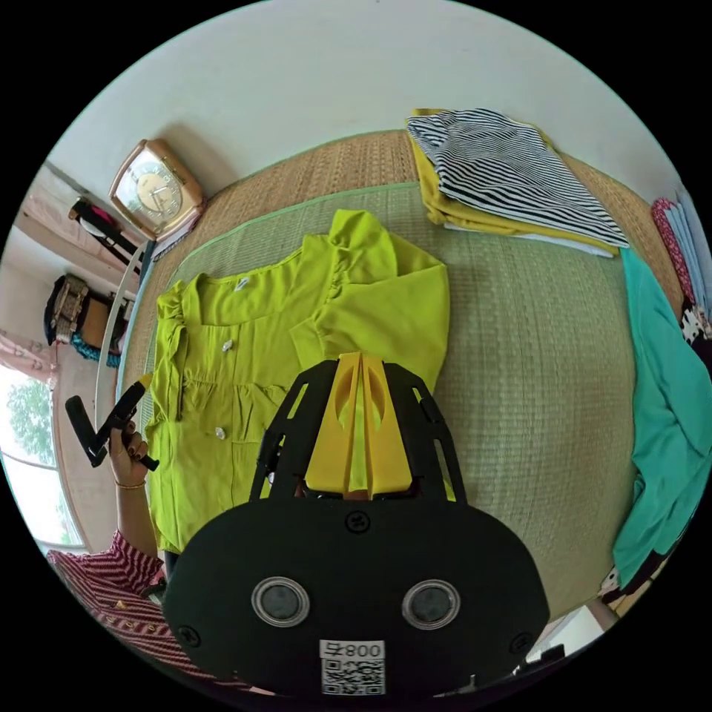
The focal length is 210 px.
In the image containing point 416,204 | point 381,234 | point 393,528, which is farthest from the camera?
point 416,204

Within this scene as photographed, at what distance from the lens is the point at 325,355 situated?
0.216 metres

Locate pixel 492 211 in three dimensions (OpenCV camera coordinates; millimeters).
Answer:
(153, -173, 171)

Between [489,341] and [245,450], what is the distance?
13.01 inches

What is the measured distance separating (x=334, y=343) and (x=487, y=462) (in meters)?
0.199

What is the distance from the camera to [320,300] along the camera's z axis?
0.245m

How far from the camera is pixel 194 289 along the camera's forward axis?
0.318m

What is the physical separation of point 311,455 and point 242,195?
0.656 metres

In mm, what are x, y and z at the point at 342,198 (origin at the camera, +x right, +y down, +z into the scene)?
(-28, -274, 284)

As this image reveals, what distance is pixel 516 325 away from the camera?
0.607 feet

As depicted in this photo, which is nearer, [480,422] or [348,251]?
[480,422]

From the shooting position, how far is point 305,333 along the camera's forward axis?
239 millimetres

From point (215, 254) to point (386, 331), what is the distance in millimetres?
438

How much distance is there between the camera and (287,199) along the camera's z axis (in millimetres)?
328

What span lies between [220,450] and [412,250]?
382 millimetres

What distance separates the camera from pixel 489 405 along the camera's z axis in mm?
180

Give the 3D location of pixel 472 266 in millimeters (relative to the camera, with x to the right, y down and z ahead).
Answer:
(136, -114, 210)

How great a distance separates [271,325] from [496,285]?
287 mm

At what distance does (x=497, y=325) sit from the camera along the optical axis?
0.629 feet

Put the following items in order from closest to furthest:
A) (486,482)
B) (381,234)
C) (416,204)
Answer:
1. (486,482)
2. (381,234)
3. (416,204)

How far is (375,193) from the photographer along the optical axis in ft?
0.883

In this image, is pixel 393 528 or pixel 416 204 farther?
pixel 416 204

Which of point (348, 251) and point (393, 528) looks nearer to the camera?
point (393, 528)
